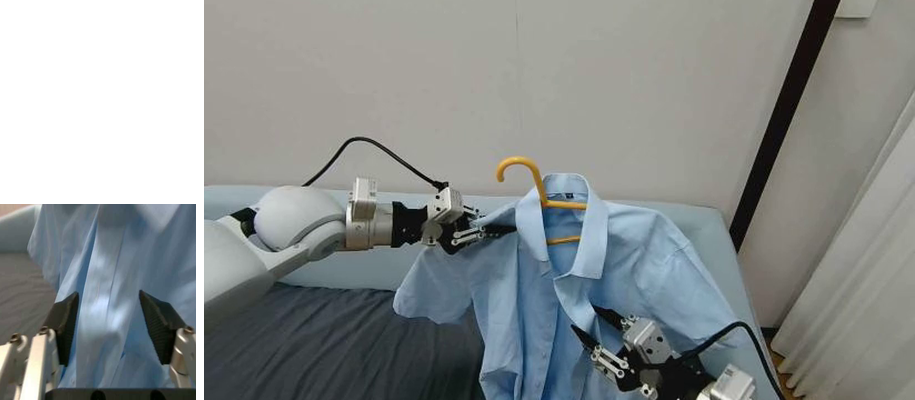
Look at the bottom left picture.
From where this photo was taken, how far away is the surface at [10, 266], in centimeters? 112.8cm.
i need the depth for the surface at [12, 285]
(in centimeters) 98.0cm.
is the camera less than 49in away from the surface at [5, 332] Yes.
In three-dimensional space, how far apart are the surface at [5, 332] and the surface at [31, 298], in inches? 9.6in.
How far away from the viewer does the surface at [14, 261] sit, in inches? 47.0in.
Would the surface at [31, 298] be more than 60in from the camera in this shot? No.
